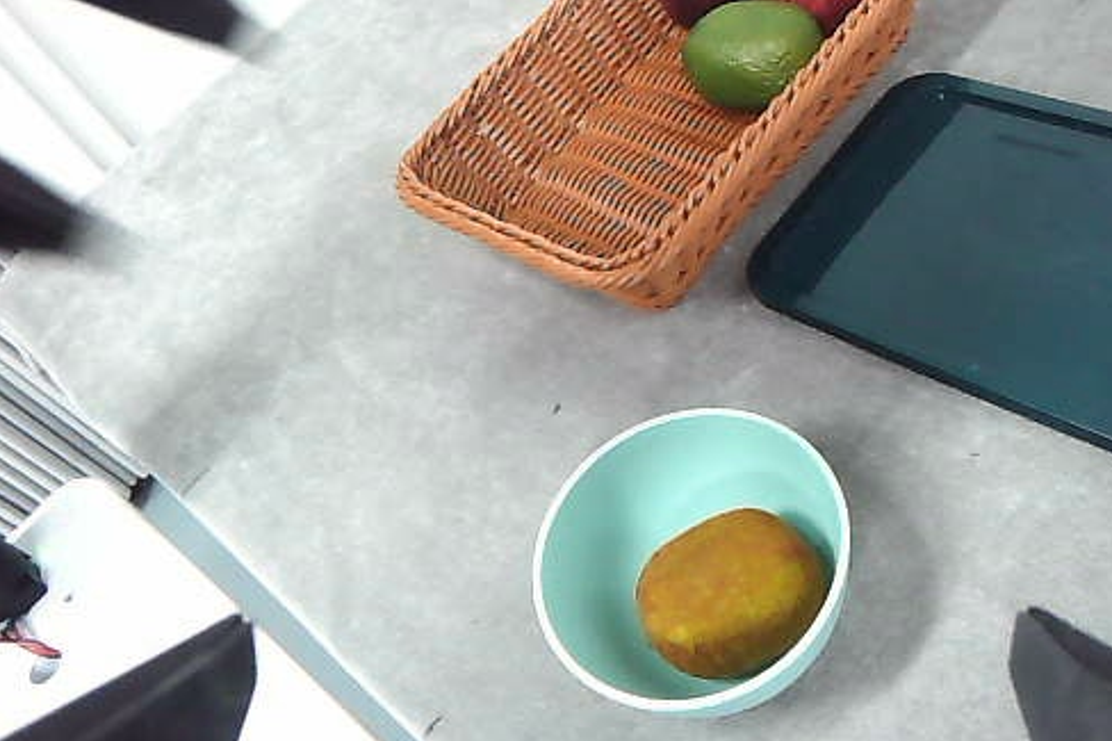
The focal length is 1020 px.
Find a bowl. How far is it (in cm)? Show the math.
Location: (677, 468)
Edge pixels: (691, 411), (691, 714)
Span in pixels = 714 - 411 = 303 px
Physical span ≈ 11.9 cm
Depth = focal length * physical span / span in pixels = 1020 * 11.9 / 303 = 40.1 cm
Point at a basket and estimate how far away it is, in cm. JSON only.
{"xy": [582, 158], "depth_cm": 59.1}
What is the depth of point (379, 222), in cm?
63.3
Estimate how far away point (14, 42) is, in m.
1.266
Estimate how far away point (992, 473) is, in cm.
40.9
